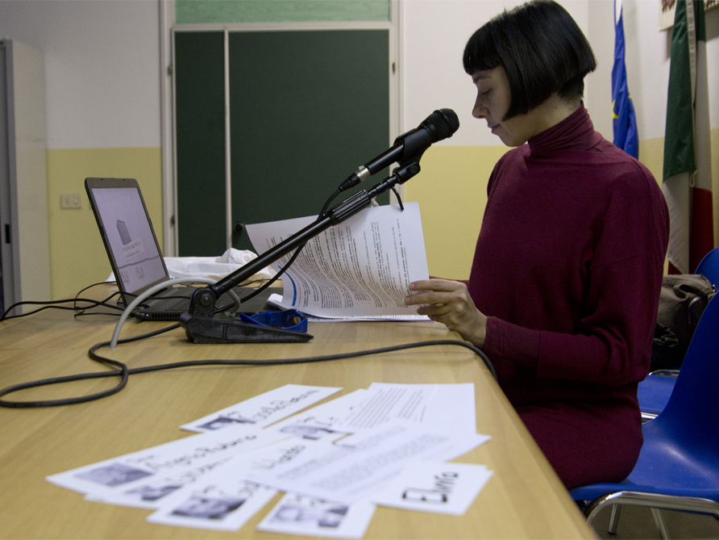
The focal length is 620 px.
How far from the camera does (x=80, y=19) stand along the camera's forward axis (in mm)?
3360

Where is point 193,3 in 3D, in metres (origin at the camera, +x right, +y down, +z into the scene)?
(-0.89, -1.43, 3.35)

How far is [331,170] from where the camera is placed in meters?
3.39

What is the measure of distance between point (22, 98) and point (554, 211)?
3.07 metres

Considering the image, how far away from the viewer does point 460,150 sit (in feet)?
10.9

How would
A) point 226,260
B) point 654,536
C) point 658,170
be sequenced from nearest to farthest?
point 654,536 → point 226,260 → point 658,170

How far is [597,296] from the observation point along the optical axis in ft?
3.34

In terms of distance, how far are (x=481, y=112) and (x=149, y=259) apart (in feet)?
2.74

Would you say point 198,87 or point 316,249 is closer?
point 316,249

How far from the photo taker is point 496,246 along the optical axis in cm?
115

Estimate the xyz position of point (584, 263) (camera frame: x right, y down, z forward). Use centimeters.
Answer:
(38, -1, 104)

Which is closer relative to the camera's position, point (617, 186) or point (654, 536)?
point (617, 186)

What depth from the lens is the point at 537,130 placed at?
1159 millimetres

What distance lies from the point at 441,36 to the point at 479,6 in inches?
9.9

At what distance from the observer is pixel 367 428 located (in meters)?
0.62

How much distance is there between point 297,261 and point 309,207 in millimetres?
2358

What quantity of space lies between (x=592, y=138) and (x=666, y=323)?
37.8 inches

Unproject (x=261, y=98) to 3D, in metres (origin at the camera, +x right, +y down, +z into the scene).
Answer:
(-0.53, -0.93, 3.37)

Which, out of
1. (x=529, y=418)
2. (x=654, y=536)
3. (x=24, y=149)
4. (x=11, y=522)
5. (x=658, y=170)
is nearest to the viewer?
(x=11, y=522)

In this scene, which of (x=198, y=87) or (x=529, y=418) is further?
(x=198, y=87)

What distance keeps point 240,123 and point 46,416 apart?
2.89m

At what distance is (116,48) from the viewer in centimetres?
337

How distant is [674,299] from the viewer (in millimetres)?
1816
